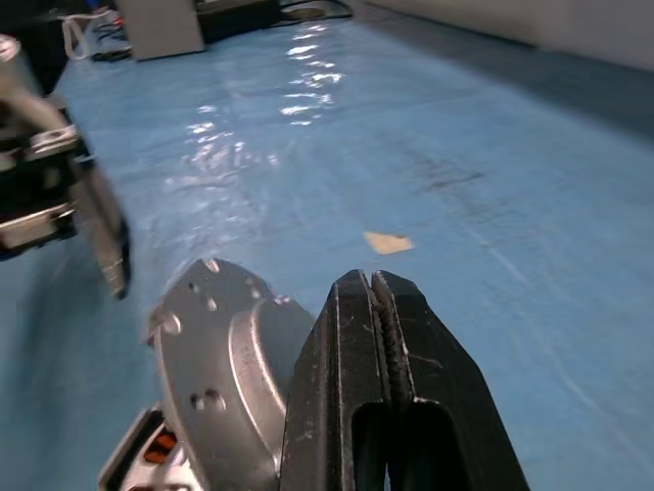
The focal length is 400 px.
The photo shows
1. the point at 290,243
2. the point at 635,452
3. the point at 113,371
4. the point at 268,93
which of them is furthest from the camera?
the point at 268,93

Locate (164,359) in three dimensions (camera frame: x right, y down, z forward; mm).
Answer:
(-35, 25, 90)

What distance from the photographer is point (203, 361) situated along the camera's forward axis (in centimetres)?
9.4

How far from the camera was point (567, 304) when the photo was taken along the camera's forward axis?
0.740ft

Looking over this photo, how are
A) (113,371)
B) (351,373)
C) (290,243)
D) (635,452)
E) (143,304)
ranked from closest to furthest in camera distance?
1. (351,373)
2. (635,452)
3. (113,371)
4. (143,304)
5. (290,243)

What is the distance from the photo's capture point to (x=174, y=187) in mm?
349

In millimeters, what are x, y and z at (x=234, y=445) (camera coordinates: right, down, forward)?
(-17, 39, 80)

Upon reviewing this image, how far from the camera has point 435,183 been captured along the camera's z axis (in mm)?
335

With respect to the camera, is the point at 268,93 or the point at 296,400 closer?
the point at 296,400

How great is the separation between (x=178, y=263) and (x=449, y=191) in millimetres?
213

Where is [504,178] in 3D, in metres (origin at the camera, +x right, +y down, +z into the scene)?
(0.153, -0.057, 0.332)

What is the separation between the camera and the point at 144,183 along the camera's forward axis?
0.358 metres

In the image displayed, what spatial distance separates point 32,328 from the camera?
0.745ft

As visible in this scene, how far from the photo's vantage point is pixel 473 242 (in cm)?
27.2

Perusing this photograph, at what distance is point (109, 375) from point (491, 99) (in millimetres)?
474

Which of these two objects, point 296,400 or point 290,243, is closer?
point 296,400

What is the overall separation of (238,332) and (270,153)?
310 millimetres

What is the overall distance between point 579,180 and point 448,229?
0.443 ft

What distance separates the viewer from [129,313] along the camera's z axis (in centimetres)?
23.4

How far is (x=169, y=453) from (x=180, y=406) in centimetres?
5.8

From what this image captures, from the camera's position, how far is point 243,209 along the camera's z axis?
0.316 metres

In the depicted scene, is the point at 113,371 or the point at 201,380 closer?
the point at 201,380

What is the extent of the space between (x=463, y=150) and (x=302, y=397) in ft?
1.173
